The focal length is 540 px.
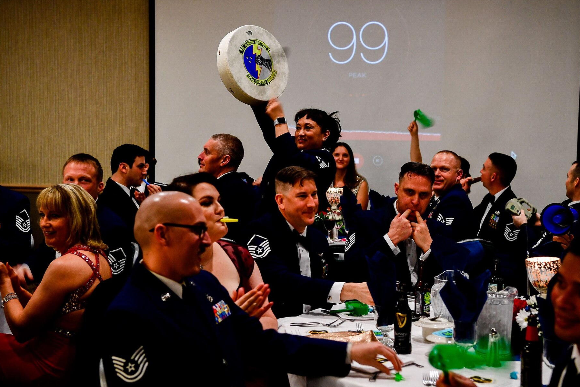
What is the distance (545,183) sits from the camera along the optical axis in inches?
229

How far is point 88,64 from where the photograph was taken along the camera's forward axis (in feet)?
19.9

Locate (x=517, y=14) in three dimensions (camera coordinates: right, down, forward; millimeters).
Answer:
(2412, -1895, 5713)

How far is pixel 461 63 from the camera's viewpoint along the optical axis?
578cm

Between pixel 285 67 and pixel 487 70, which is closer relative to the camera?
pixel 285 67

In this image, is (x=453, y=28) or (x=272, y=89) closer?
(x=272, y=89)

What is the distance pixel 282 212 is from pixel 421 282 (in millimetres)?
825

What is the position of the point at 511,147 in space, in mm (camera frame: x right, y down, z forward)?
(2395, -501, 5824)

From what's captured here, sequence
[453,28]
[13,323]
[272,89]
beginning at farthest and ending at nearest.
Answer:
[453,28] > [272,89] > [13,323]

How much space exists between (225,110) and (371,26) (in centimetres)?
183

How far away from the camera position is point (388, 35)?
5.83 m

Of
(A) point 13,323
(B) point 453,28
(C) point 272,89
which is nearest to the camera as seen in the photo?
(A) point 13,323

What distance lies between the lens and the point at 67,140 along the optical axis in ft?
20.1

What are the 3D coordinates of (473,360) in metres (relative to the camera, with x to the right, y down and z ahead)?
(0.63, 0.57, 1.85)

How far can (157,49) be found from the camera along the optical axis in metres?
5.90

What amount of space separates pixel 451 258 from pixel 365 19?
3993 mm

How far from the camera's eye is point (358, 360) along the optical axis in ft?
6.03

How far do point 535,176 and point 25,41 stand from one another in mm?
5779

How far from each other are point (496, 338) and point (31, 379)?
1961mm

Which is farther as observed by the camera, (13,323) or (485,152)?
(485,152)

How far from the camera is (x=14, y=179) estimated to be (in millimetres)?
6152

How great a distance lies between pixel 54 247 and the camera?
2.58 m

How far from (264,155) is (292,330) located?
390 centimetres
